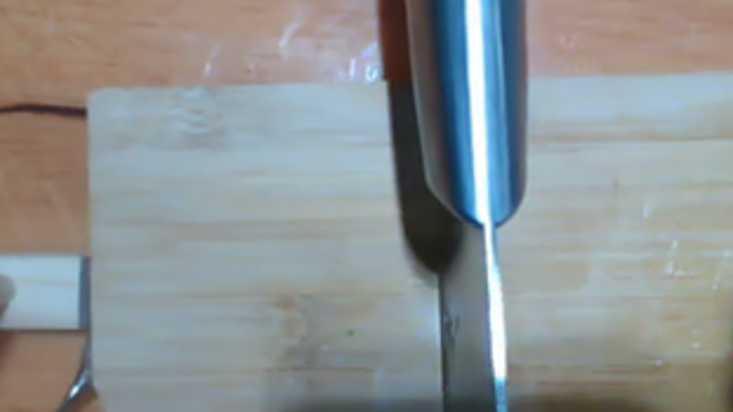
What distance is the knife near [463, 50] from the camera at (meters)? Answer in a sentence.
The estimated depth of the knife near [463, 50] from the camera is 0.185 metres.

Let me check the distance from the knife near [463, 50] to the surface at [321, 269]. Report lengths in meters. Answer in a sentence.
The 3D distance between the knife near [463, 50] and the surface at [321, 269] comes to 0.099 metres.

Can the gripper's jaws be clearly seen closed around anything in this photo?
No, no gripper jaws can be clearly seen holding anything.

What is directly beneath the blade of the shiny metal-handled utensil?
The blade is above a pale wooden cutting board.

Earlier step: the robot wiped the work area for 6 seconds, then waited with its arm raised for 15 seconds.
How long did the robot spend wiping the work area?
6 seconds

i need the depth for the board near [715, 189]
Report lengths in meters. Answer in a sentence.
By my estimate, the board near [715, 189] is 0.271 metres from the camera.

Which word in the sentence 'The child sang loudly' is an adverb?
The adverb is 'loudly'.

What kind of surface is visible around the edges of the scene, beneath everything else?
An orange-brown wooden tabletop

